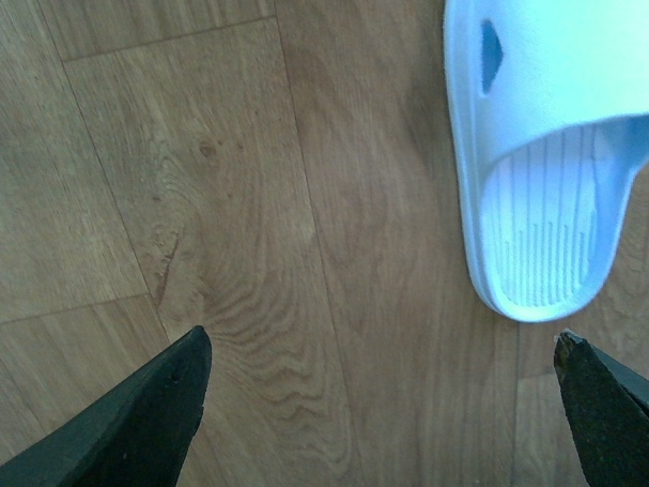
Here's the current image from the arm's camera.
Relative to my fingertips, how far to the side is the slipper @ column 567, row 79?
Right: 8.2 cm

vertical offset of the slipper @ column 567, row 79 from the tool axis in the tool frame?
Up: 4.4 cm

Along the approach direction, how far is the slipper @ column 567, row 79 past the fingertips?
10.5 cm

